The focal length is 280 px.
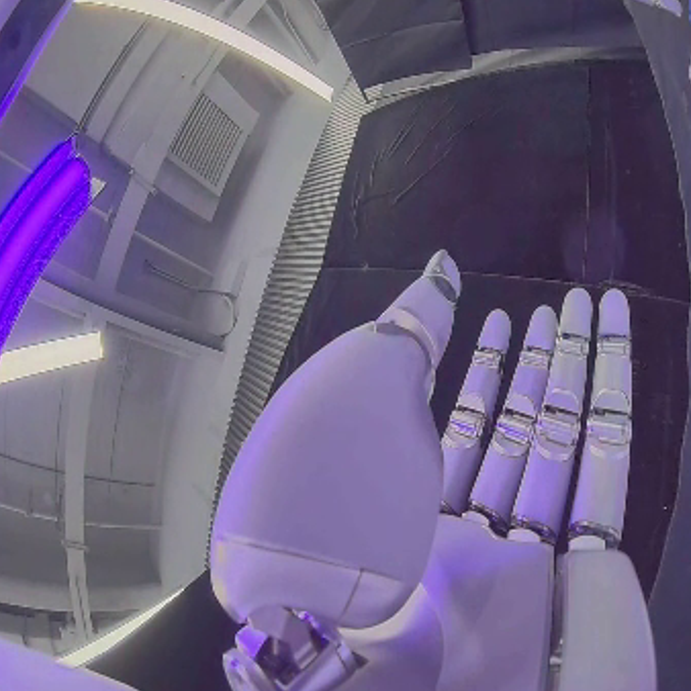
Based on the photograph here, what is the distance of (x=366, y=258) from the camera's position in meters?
1.15

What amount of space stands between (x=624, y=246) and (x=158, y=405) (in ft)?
9.32

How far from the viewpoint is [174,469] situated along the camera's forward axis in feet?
6.89

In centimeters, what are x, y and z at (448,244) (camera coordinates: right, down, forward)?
(34.4, -28.2, 87.2)

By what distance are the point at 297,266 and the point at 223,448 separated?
1106 mm

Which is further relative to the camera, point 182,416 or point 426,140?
point 182,416

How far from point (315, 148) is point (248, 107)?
0.87 m

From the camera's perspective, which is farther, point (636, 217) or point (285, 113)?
point (285, 113)

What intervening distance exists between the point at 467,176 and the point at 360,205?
54.1cm

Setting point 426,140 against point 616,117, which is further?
point 426,140

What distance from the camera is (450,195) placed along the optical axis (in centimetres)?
91.7

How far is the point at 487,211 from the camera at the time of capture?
79.6 cm

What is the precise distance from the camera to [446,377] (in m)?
0.78

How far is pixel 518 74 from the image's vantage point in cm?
79.2

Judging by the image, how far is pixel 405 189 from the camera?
108.9cm

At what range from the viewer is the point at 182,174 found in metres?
1.90

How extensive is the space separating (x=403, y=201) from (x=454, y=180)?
232mm

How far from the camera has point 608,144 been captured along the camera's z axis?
0.51 metres

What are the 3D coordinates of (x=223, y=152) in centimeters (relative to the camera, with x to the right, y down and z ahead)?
(-105.8, -125.5, 203.5)

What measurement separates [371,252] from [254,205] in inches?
53.51

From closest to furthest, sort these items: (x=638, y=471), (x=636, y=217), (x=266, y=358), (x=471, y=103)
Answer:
(x=638, y=471) → (x=636, y=217) → (x=471, y=103) → (x=266, y=358)

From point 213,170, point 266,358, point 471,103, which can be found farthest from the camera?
point 213,170

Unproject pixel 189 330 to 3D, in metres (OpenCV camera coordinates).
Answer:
(-1.275, -0.100, 2.111)
